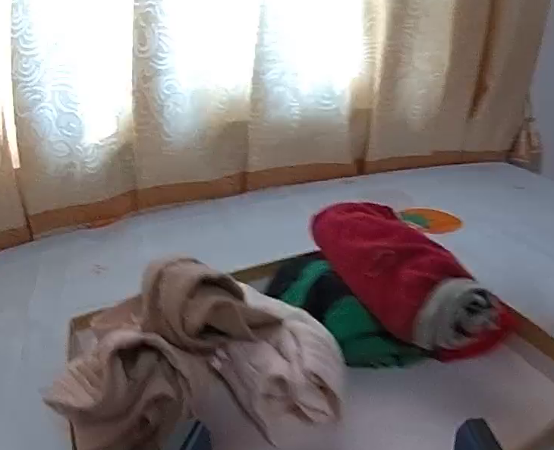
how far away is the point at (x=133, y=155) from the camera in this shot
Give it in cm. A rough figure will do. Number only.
59

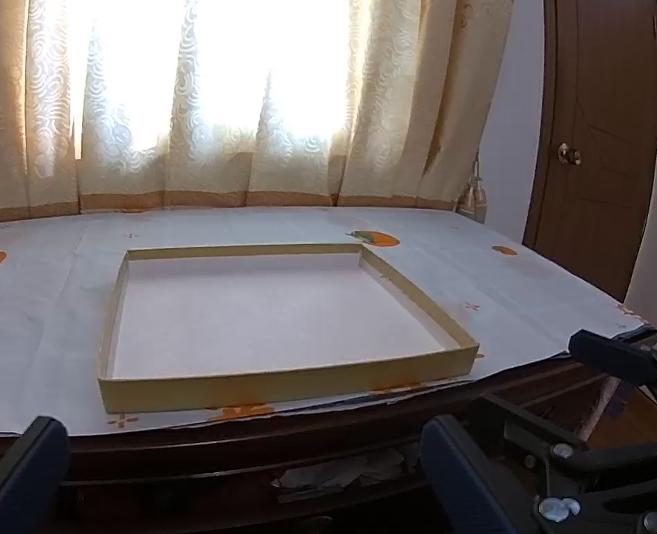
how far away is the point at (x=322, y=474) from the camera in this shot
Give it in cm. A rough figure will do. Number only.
31

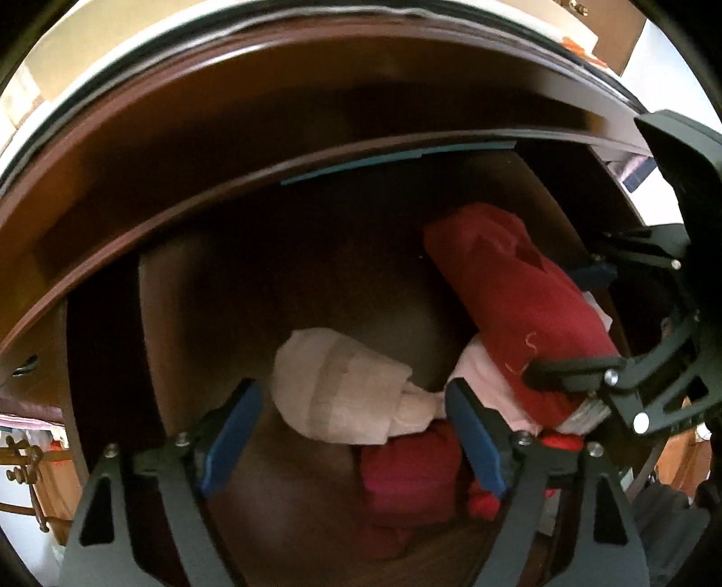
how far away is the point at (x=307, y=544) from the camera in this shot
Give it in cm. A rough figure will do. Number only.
12

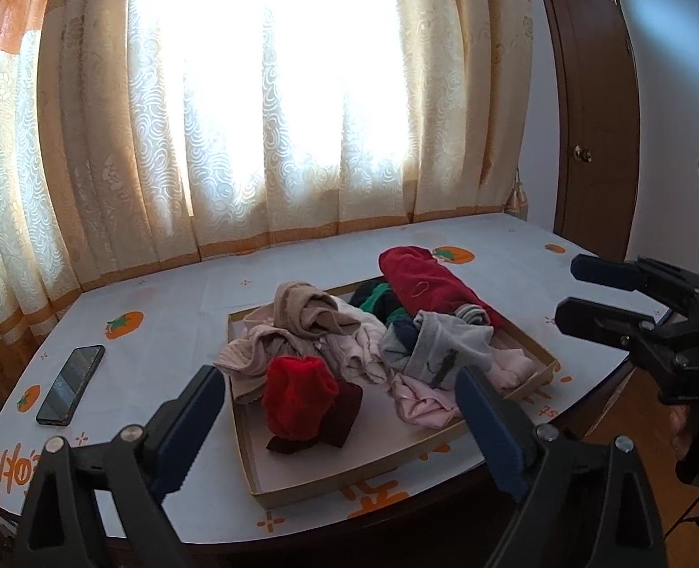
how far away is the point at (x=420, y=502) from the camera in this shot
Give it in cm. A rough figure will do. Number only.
18

